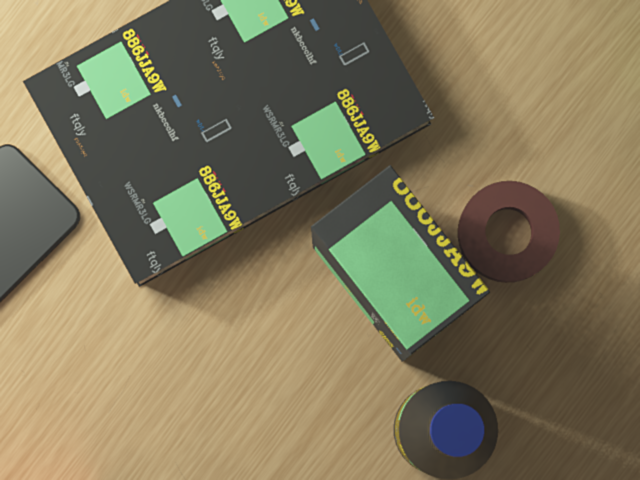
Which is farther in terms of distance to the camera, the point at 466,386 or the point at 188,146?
the point at 188,146

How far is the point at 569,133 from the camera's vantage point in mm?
1565

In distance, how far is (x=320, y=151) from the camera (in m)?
1.530

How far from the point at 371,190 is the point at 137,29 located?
9.25 inches

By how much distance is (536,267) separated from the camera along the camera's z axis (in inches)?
60.59

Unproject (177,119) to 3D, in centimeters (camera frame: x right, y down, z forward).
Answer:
(-9.4, -8.0, 153.2)

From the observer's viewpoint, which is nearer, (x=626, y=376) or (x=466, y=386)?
(x=466, y=386)

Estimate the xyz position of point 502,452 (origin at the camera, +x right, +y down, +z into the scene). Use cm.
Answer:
(12.2, 14.2, 154.8)

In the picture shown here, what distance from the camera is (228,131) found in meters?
1.531

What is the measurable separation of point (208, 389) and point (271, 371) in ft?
0.144

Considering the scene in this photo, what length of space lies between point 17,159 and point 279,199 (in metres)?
0.181

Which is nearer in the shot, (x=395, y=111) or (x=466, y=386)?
(x=466, y=386)

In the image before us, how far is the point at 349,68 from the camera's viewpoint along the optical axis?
153.5cm

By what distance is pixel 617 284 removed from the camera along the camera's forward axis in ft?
5.108

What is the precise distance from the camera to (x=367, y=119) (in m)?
1.532

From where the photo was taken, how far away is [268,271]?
5.113 feet

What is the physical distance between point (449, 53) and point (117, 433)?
13.36 inches
